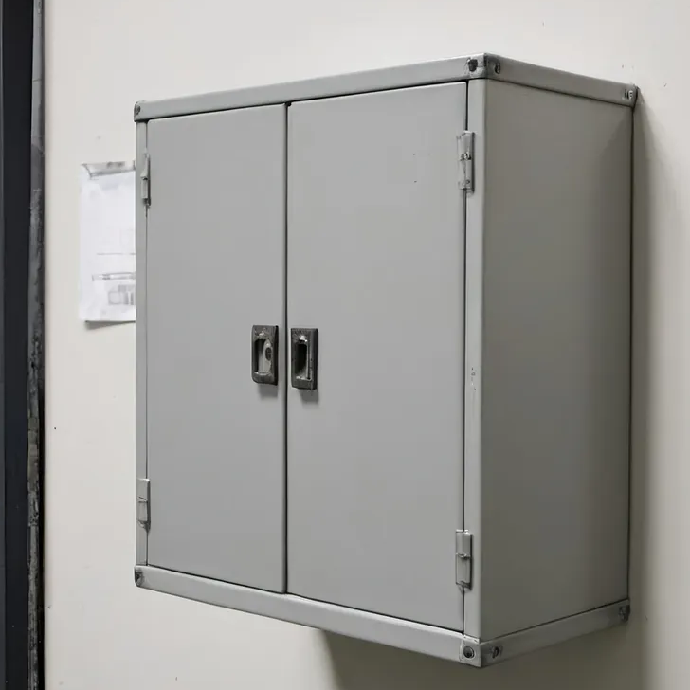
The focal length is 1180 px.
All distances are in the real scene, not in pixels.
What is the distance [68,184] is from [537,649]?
1511 millimetres

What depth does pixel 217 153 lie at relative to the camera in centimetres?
179

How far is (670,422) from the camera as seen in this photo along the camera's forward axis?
163 cm

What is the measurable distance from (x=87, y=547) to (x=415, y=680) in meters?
0.92

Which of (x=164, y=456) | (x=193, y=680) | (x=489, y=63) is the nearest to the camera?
(x=489, y=63)

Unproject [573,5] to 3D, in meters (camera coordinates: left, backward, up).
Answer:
(-0.33, -1.72, 0.50)

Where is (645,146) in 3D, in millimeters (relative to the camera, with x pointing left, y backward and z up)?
(-425, -1656, 280)

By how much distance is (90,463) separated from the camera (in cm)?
252

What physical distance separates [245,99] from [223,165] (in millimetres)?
103

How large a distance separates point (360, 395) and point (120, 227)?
1019mm

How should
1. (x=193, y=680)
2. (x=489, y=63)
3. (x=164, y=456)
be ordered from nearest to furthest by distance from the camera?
(x=489, y=63) < (x=164, y=456) < (x=193, y=680)

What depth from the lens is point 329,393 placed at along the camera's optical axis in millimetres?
1647

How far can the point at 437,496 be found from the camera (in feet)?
4.99

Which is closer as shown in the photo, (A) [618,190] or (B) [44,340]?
(A) [618,190]

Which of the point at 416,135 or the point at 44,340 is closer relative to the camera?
the point at 416,135

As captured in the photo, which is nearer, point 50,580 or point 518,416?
point 518,416

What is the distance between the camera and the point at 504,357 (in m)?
1.50

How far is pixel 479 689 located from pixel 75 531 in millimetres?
1089

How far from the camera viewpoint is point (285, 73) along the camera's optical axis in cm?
211

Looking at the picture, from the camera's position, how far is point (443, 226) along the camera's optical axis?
59.4 inches

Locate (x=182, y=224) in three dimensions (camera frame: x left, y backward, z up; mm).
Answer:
(252, -1845, 187)

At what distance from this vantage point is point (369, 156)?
5.22 feet

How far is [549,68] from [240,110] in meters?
0.47
